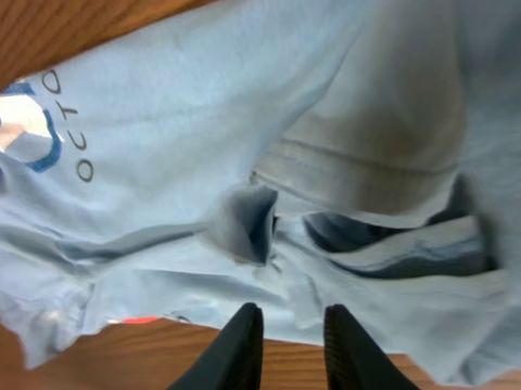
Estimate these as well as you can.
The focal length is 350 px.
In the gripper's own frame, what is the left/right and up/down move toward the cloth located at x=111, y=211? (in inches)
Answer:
Move 4.5 in left and 1.2 in down.
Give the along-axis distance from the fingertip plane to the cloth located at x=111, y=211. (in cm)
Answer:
About 12.1 cm.
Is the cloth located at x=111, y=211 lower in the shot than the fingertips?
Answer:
No.
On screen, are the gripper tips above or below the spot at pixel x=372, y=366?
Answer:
The gripper tips appear above the spot at pixel x=372, y=366 in the photo.
